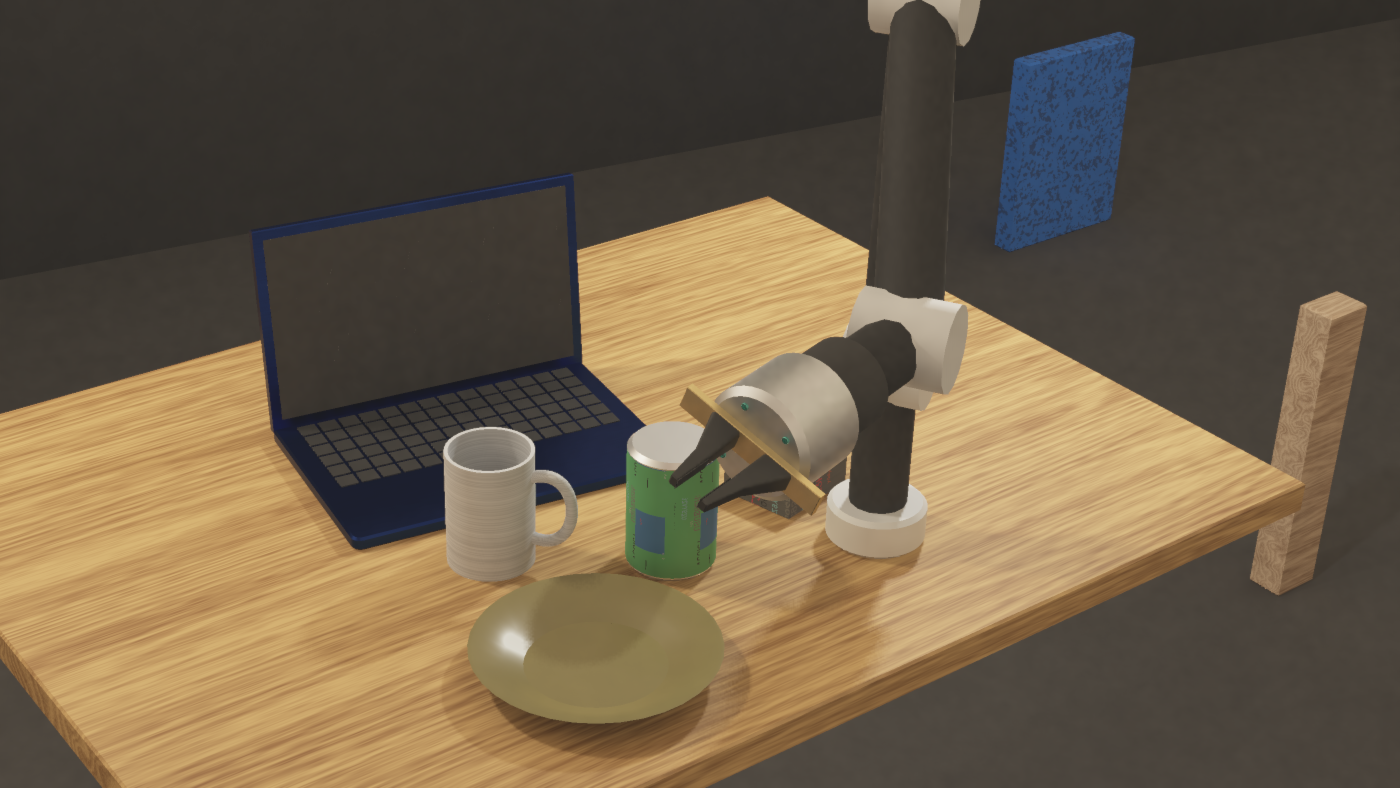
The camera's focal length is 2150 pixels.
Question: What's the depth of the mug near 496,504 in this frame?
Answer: 5.5ft

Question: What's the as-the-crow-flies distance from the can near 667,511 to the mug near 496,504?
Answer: 0.4ft

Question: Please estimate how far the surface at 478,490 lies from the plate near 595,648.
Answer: 0.5ft

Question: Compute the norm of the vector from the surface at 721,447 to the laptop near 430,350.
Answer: 2.2ft

